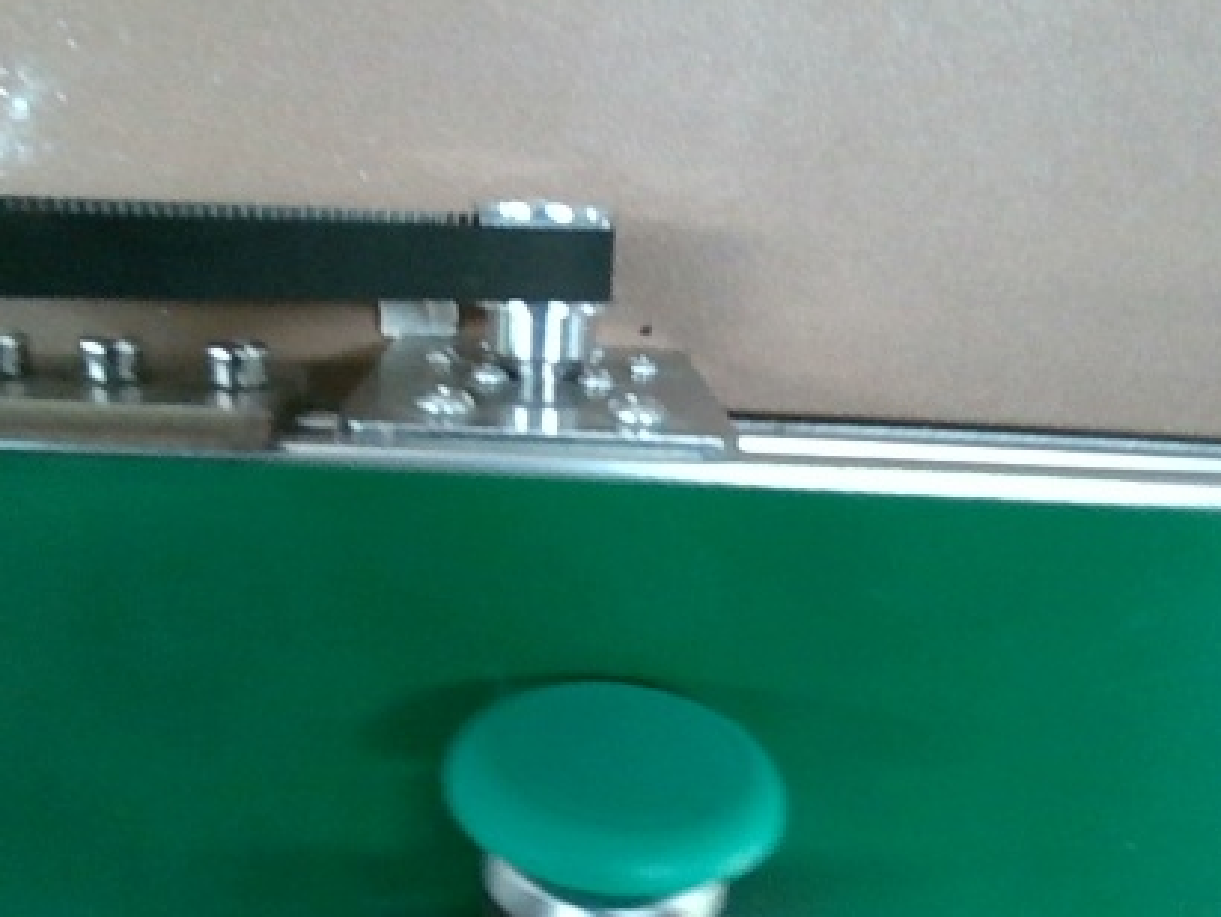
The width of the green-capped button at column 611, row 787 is 1.6 inches.
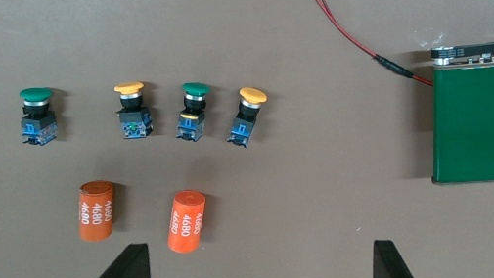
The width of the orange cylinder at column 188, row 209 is 1.7 inches.
